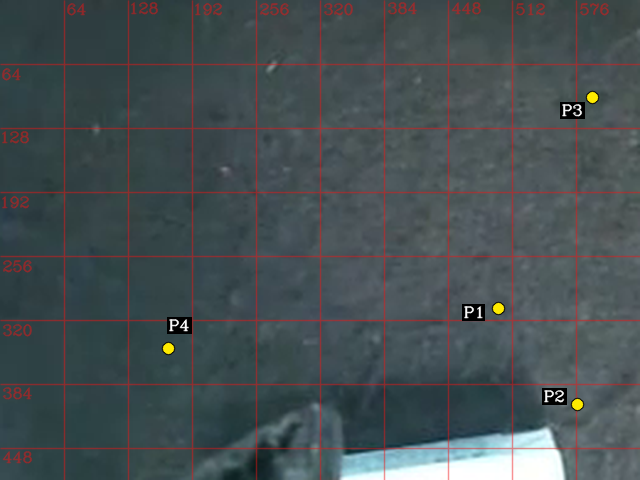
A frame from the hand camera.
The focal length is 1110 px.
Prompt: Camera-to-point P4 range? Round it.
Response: 20 centimeters

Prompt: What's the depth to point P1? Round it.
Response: 19 centimeters

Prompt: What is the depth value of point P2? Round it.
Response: 19 centimeters

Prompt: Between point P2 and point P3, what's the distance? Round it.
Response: 5 centimeters

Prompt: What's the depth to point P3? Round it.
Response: 19 centimeters

